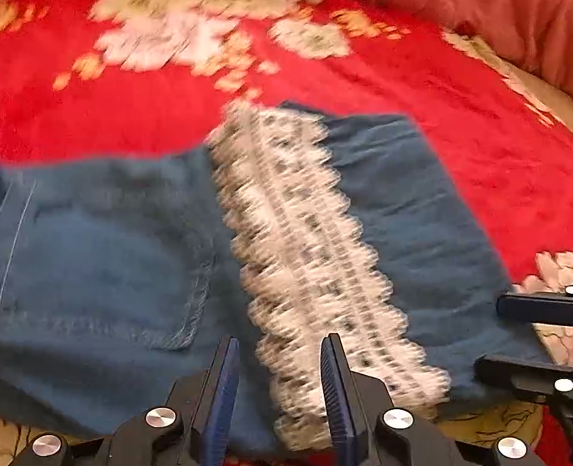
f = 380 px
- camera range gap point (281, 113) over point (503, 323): 5.4 cm.
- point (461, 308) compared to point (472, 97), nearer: Point (461, 308).
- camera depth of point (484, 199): 28.5 cm.
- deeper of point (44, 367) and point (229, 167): Point (229, 167).
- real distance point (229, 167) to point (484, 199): 20.9 cm.
